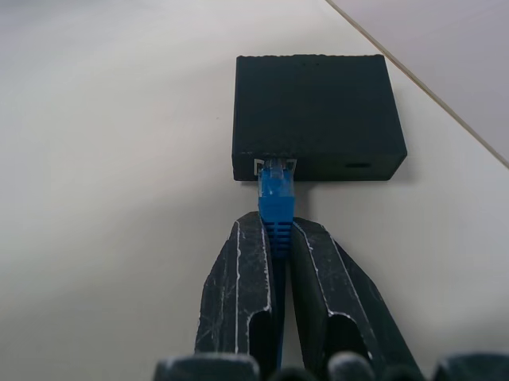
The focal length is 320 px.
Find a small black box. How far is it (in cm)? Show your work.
Pixel: (322, 111)
Edge pixels: (234, 117), (398, 117)
Span in the image = 398 - 234 = 164 px
Physical span ≈ 5.3 cm
Distance = focal length * physical span / span in the image = 320 * 5.3 / 164 = 10.3 cm
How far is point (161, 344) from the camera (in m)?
0.089
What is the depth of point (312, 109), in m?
0.101
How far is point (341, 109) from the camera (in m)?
0.102
